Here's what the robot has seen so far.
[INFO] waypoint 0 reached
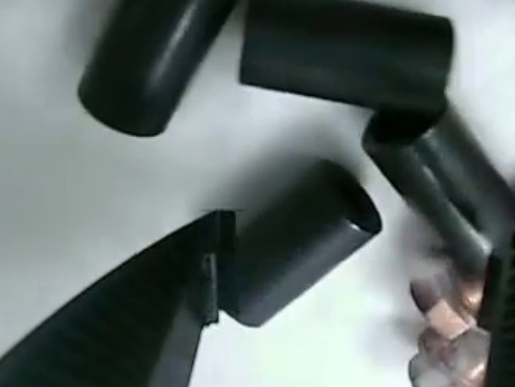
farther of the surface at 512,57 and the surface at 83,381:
surface at 512,57
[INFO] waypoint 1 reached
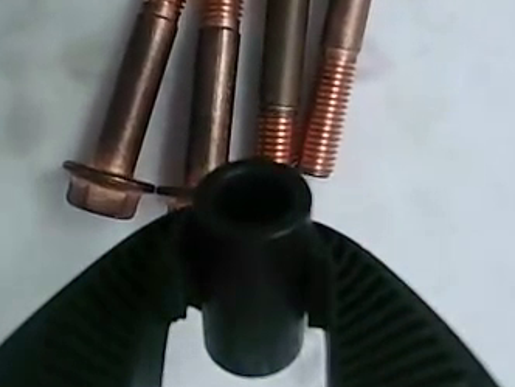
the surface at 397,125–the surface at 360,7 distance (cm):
3.0
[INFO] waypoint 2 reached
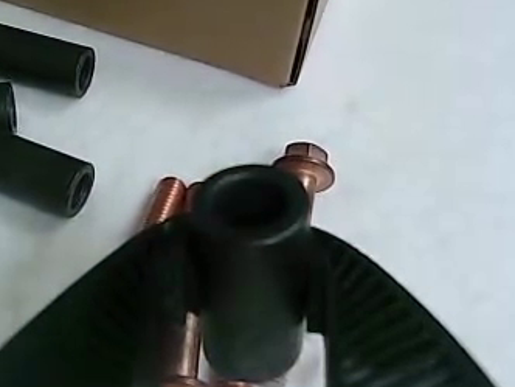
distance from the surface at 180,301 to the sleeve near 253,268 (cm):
1.5
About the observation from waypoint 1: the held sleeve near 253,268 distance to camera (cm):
12.3
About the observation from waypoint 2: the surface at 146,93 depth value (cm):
25.2
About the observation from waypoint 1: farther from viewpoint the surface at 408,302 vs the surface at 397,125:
surface at 397,125
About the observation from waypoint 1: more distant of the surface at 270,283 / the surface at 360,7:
surface at 360,7
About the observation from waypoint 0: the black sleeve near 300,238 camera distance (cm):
13.3
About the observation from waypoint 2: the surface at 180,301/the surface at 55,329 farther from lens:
surface at 180,301
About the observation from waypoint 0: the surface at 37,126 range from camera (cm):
13.5
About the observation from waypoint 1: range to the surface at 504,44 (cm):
16.4
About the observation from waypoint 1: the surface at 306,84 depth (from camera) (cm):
16.1
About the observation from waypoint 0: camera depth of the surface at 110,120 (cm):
11.5
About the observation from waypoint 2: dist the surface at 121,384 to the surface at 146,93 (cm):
17.1
